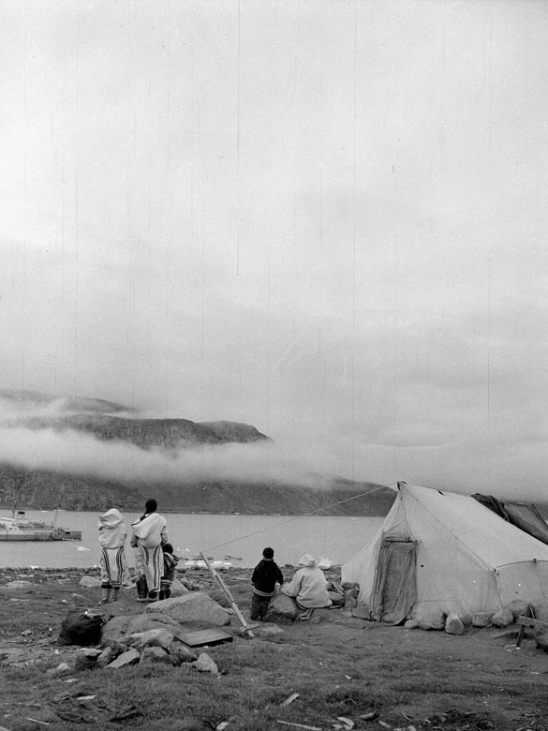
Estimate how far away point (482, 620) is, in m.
12.555
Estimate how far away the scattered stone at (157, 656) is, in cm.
892.2
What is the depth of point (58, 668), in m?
8.797
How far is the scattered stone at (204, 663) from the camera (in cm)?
875.8
